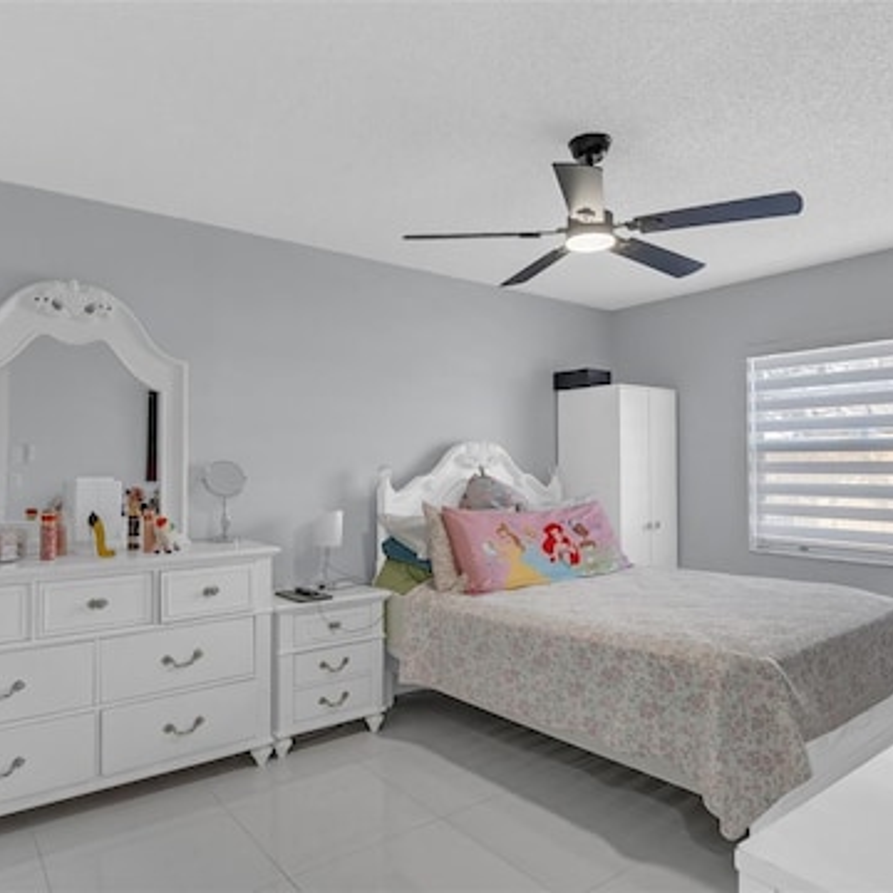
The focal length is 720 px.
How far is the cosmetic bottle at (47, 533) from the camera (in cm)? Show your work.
Edges: (48, 511), (48, 561)
Physical size ≈ 19.5 cm
Apparent size = 561 - 511 = 50 px
Depth = focal length · physical size / apparent size = 720 · 19.5 / 50 = 280.8 cm
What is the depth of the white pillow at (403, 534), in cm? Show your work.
Edges: (422, 508), (422, 559)
Physical size ≈ 26.8 cm
Apparent size = 559 - 508 = 51 px
Depth = focal length · physical size / apparent size = 720 · 26.8 / 51 = 378.4 cm
